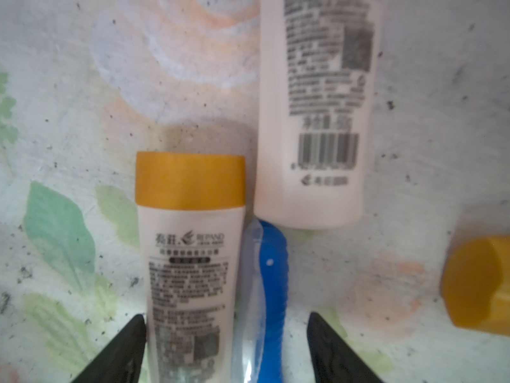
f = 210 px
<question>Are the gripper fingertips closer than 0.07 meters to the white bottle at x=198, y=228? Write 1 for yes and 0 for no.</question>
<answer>1</answer>
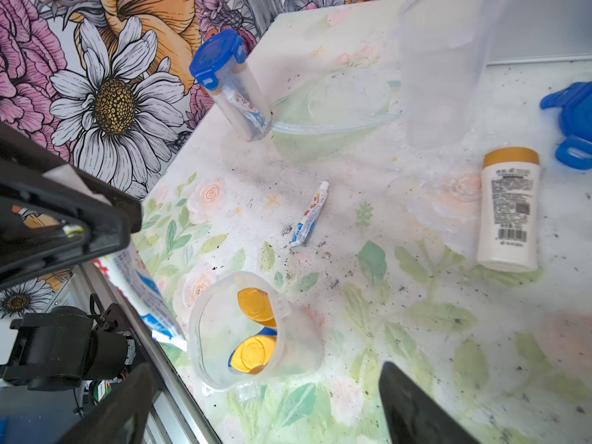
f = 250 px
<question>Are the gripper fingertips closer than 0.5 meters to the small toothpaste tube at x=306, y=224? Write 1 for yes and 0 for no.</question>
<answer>1</answer>
